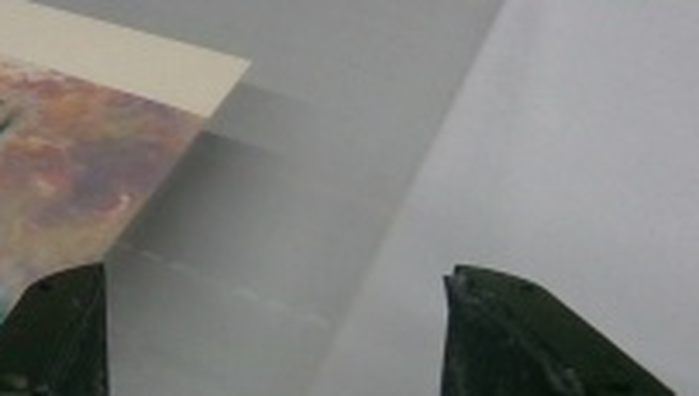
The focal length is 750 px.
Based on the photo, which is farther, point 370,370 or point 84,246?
point 370,370

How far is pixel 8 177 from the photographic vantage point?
151mm

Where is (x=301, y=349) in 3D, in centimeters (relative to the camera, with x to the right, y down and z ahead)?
(-1.1, 3.4, 16.9)

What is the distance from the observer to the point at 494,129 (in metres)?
0.203

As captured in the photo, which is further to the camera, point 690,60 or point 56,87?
point 690,60

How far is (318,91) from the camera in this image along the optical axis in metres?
0.211

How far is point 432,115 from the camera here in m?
0.206

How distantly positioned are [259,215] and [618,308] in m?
0.084

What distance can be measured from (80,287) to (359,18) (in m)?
0.156

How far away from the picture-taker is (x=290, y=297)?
0.176 metres

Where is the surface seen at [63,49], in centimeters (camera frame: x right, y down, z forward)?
(-7.2, -3.7, 18.3)

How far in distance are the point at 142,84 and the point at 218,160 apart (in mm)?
32

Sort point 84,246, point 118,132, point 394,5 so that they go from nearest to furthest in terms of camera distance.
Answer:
1. point 84,246
2. point 118,132
3. point 394,5

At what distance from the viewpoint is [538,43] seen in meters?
0.218

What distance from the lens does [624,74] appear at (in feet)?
0.694

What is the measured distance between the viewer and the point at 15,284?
0.132 m

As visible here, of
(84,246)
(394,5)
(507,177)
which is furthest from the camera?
(394,5)

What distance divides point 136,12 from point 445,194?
0.112m

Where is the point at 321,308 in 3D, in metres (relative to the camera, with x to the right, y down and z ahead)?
(-0.007, 0.026, 0.175)

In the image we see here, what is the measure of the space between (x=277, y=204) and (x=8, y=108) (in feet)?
0.226

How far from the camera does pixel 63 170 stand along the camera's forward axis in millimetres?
153

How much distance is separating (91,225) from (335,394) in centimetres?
6.4

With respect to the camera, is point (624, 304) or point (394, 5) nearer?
point (624, 304)
